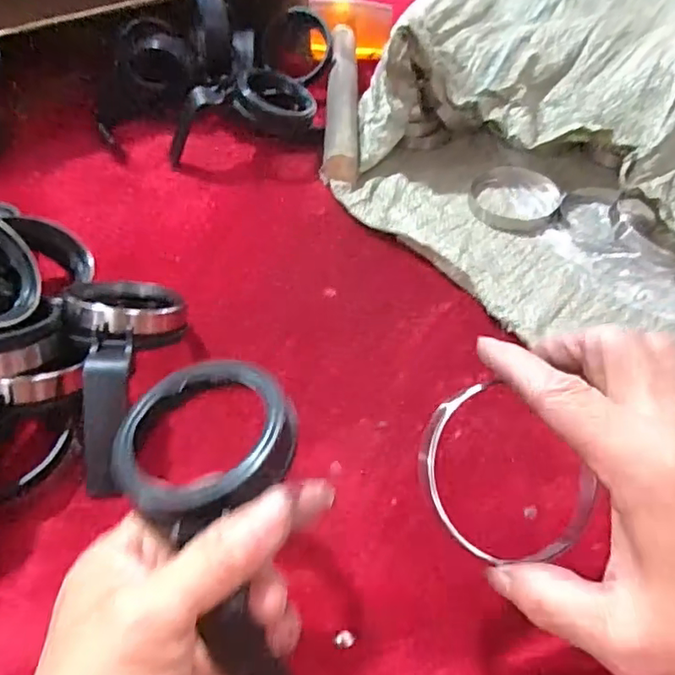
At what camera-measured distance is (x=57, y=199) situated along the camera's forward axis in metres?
0.454

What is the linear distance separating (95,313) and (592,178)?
1.422ft

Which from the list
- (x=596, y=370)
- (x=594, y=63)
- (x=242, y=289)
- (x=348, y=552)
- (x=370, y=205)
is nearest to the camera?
(x=596, y=370)

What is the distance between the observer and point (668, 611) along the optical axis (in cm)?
16.7

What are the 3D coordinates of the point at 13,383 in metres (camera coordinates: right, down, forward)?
(-0.166, 0.024, 0.297)

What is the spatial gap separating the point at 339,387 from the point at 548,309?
158 mm

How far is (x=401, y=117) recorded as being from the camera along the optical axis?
1.570ft

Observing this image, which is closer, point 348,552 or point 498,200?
point 348,552

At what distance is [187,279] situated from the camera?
1.337ft

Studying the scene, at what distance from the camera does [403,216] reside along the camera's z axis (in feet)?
1.503

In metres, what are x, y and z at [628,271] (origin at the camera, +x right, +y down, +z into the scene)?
(0.211, -0.047, 0.418)

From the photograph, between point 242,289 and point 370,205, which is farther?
point 370,205

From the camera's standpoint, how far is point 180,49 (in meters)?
0.534

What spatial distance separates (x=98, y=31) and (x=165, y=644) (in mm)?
513

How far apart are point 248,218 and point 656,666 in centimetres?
38.2

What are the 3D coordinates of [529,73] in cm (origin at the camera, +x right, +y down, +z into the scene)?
(16.9, -23.3, 50.8)

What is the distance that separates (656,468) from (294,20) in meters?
0.561

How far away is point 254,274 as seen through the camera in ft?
1.360

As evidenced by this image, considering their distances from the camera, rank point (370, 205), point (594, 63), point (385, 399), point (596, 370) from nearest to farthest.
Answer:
point (596, 370)
point (385, 399)
point (370, 205)
point (594, 63)

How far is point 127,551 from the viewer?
19.9cm

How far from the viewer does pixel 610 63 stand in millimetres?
511

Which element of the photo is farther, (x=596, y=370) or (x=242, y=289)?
(x=242, y=289)

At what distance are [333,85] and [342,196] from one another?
0.151 m
